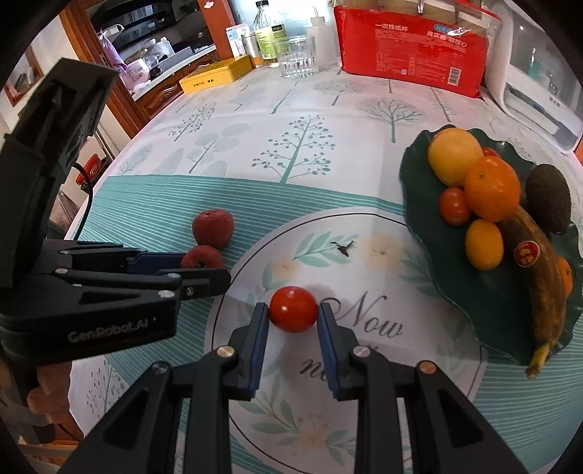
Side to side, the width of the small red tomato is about 1 inch.
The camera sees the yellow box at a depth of 15 inches.
